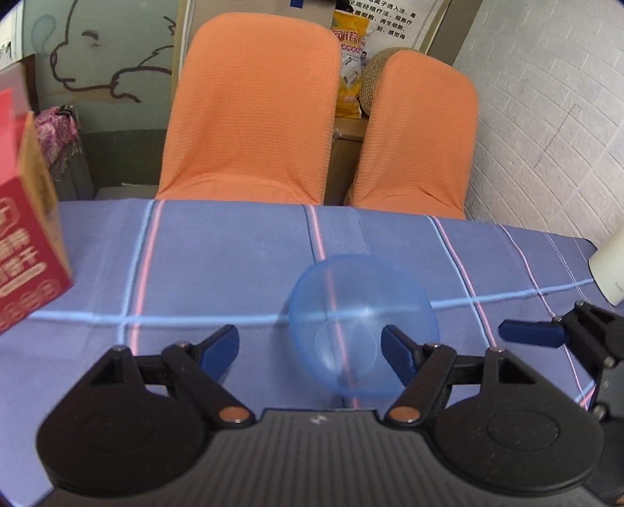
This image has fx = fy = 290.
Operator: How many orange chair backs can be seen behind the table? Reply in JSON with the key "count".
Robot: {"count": 2}
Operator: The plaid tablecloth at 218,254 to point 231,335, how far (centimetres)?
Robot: 11.3 cm
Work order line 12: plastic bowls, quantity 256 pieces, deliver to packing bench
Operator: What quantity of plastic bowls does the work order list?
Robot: 256 pieces
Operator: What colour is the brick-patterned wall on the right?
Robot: The brick-patterned wall is white.
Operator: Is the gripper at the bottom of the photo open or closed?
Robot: It is open
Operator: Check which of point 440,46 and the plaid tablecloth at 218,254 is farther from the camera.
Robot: Point 440,46
